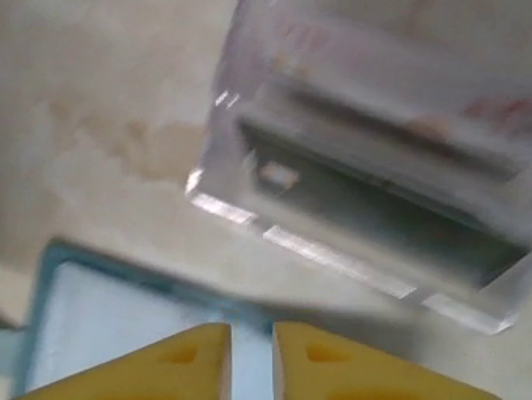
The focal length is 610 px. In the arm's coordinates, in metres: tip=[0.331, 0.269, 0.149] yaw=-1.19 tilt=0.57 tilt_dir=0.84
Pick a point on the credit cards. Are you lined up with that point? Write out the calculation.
Credit cards: at (420, 131)
Spot straight below the gripper: (351, 237)
Offset right in the picture ≈ 0.025 m
Offset up in the picture ≈ 0.038 m
Picture right, in the arm's axes = (cos(yaw), sin(yaw)) = (cos(-1.19), sin(-1.19)) = (0.372, -0.928)
Picture up, in the arm's axes = (-sin(yaw), cos(yaw)) = (0.928, 0.372)
Move = offset right * picture right + offset up * picture up = 0.025 * (0.372, -0.928) + 0.038 * (0.928, 0.372) = (0.045, -0.009) m
Goal = tip + move = (0.331, 0.269) + (0.045, -0.009) = (0.376, 0.260) m
Length of the move = sqrt(0.045^2 + (-0.009)^2) = 0.046 m
Lined up (within 0.02 m)? 0.046 >= 0.02, so no
